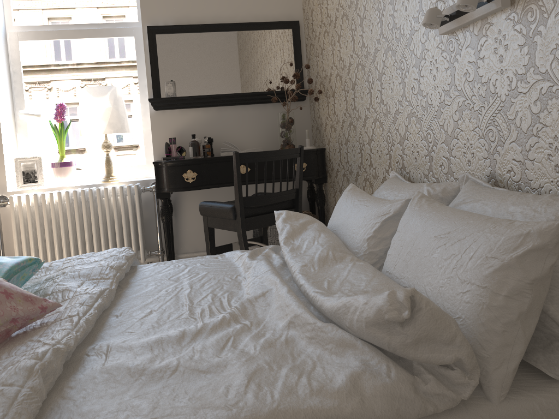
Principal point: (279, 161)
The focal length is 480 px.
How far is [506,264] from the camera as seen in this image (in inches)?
33.6

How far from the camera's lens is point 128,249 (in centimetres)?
177

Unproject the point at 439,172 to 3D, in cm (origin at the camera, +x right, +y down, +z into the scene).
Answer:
(56, 4, 168)

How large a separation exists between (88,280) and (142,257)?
5.96 feet

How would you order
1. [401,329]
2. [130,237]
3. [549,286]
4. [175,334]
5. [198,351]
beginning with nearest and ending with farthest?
[401,329] → [549,286] → [198,351] → [175,334] → [130,237]

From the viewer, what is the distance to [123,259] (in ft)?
5.27

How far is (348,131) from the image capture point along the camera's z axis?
2656 millimetres

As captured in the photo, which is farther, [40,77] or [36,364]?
[40,77]

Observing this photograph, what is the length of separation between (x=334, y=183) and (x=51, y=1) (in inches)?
94.0

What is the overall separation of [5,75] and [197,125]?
4.43 feet

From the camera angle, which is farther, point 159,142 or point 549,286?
point 159,142

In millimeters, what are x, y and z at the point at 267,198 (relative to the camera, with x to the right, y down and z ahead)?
(-61, 196, 2490)

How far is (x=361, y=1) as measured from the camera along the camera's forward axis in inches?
90.0

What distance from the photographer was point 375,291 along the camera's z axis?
0.97m

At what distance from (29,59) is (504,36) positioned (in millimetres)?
3199

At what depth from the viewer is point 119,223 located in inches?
125

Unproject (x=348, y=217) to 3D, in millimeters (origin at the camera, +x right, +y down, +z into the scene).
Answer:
(235, 195, 1652)

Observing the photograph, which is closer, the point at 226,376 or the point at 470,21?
the point at 226,376

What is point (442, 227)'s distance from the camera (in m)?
1.07

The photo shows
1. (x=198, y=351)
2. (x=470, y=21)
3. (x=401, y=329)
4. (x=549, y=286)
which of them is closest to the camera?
(x=401, y=329)

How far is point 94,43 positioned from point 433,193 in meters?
2.84

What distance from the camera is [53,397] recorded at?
832 mm

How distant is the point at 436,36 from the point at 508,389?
1.14m
